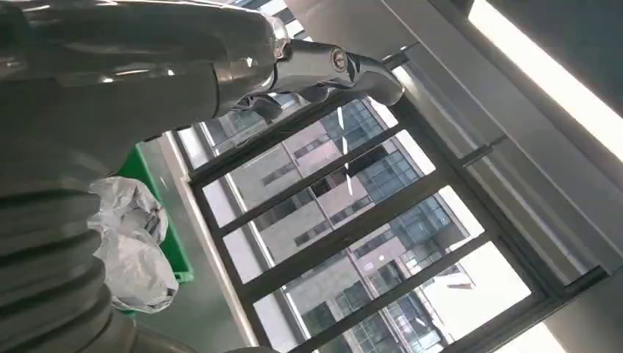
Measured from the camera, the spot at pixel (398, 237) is 2.66 m away.
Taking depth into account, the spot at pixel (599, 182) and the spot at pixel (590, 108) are 0.77 m apart.
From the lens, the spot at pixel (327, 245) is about 2.71 m away.
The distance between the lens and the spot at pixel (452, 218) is 2.62 m.
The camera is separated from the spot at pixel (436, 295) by 2.45 m.
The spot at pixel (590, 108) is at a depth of 1.60 m.
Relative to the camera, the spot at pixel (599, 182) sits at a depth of 2.06 m.
